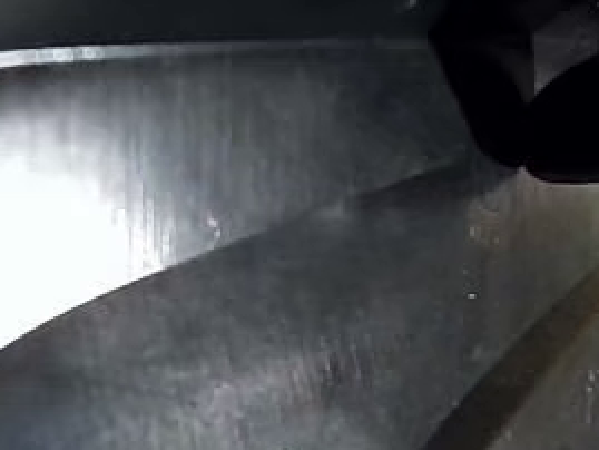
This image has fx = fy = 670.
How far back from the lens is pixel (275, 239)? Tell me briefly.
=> About 79 mm.
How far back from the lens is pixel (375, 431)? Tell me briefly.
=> About 82 mm.
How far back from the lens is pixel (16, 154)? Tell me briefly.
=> About 58 mm.
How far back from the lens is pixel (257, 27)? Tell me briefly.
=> About 74 mm.
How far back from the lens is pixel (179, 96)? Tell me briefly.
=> About 69 mm.
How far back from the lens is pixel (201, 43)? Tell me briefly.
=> About 70 mm.
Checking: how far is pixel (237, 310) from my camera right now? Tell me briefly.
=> Depth: 73 mm.
